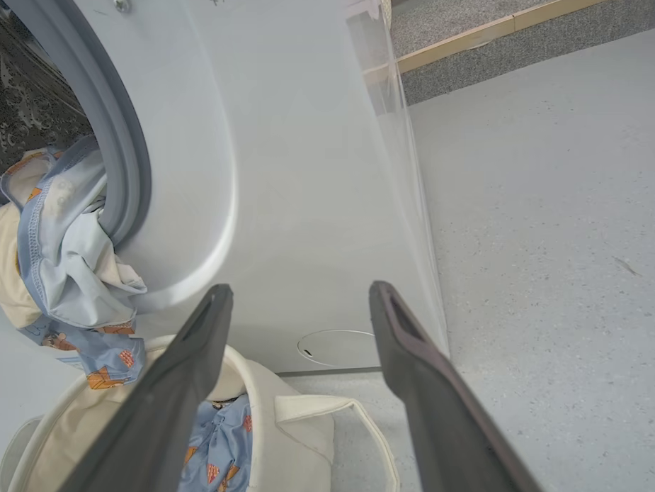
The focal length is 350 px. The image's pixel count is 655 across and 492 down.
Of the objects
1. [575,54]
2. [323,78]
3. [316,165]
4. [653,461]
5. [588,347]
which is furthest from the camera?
[575,54]

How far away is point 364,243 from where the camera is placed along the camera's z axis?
264mm

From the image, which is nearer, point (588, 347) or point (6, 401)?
point (588, 347)

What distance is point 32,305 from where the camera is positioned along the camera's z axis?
306mm

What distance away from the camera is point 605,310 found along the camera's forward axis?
16.24 inches

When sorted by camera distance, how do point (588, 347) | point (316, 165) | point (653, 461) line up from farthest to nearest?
point (588, 347) > point (653, 461) > point (316, 165)

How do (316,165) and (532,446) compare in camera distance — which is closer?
(316,165)

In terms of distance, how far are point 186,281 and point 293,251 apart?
13.5 cm

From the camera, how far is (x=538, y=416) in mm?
373

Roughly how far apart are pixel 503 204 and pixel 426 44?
391 mm

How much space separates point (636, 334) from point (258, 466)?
411 mm

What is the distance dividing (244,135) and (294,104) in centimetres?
3.6

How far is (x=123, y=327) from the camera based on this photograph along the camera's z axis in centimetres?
33.6

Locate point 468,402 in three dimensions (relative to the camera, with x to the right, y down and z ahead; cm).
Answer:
(2.9, 3.2, 7.3)

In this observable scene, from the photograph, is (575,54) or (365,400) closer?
(365,400)

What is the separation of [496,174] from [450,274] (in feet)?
0.673

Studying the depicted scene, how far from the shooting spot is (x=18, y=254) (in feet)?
0.970

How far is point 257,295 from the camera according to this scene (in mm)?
336

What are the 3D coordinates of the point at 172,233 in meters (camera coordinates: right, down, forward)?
(-0.139, -0.011, 0.301)

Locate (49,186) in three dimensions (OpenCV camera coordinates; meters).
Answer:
(-0.251, -0.053, 0.291)

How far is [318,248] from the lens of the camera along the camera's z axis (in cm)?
27.3

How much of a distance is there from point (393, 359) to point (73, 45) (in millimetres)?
228

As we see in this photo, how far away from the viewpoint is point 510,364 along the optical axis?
41.4 centimetres
